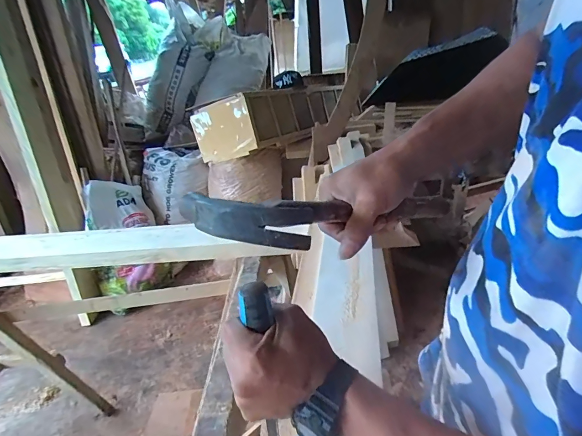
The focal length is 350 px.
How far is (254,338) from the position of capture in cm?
30.1

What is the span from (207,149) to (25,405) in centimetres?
127.0

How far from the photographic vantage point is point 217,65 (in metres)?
2.099

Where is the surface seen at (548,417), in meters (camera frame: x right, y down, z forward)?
(0.181, 0.141, 0.234)

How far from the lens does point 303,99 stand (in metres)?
1.748

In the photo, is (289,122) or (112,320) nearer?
(289,122)

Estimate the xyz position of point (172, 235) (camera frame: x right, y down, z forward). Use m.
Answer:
(-0.319, 0.047, 0.955)

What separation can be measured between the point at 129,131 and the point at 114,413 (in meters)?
1.782

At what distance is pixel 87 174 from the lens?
203.3cm

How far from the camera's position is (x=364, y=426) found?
275 millimetres

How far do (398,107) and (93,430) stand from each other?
6.077 ft

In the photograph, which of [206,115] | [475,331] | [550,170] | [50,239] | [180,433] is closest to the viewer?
[550,170]

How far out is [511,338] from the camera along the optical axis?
250mm

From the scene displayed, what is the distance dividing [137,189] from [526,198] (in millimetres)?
1954

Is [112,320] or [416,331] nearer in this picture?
[416,331]

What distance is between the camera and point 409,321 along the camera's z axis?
1.565m

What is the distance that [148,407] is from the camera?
140.8 cm

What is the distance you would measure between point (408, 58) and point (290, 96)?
58.2 centimetres

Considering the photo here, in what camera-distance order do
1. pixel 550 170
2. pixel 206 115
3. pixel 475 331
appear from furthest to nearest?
pixel 206 115
pixel 475 331
pixel 550 170

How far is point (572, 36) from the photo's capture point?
0.690ft

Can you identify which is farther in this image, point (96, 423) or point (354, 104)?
point (354, 104)

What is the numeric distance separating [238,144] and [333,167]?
16.41 inches

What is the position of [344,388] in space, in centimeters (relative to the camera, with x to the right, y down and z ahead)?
(4.7, 14.8, 29.8)
